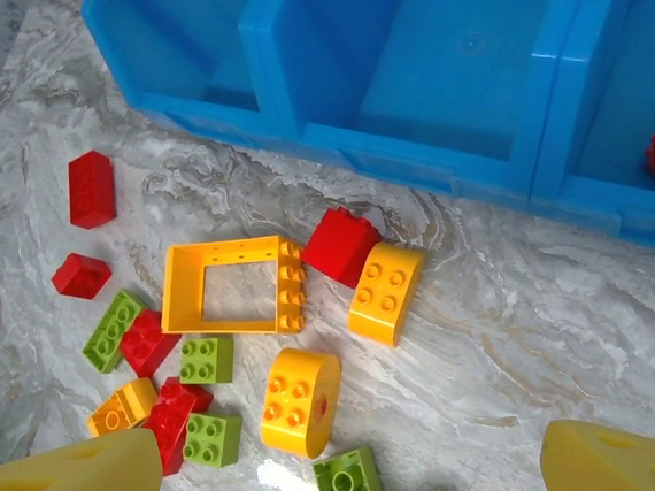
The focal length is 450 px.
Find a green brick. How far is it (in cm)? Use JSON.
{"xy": [102, 353], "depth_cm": 36.3}
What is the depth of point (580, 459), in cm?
7.9
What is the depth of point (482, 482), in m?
0.251
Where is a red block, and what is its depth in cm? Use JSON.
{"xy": [339, 246], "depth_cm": 28.0}
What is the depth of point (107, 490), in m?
0.076
